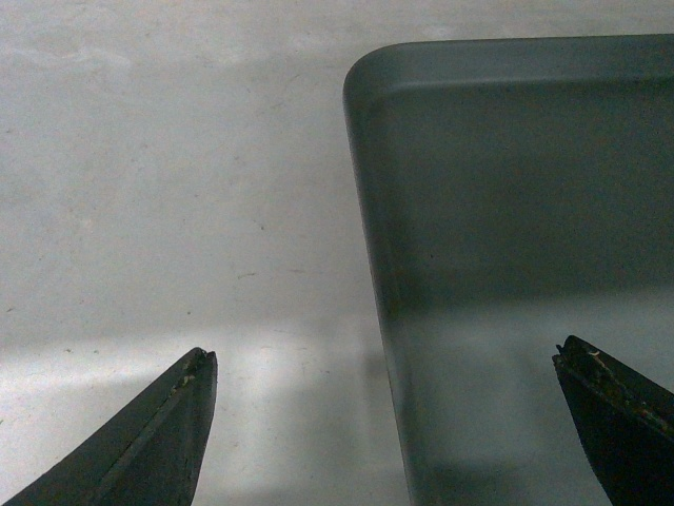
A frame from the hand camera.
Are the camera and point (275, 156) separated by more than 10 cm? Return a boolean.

True

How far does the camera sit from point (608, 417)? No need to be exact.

8 cm.

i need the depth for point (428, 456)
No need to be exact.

11 cm.

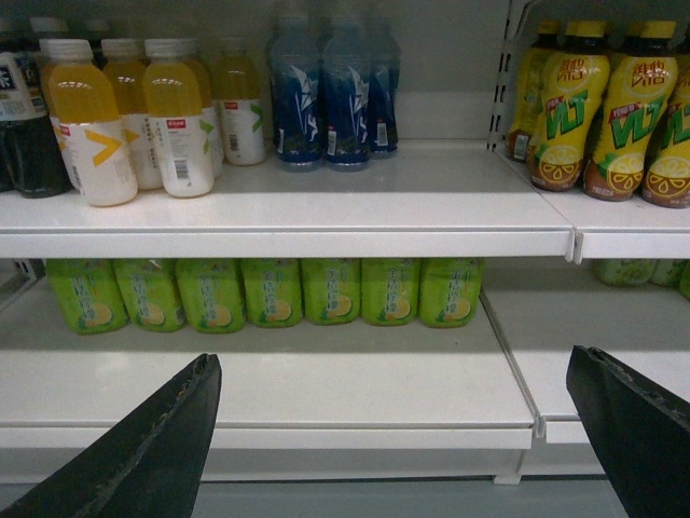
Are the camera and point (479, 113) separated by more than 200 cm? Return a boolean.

False

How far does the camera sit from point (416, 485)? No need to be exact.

69 cm.

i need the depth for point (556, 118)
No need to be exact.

55 cm.

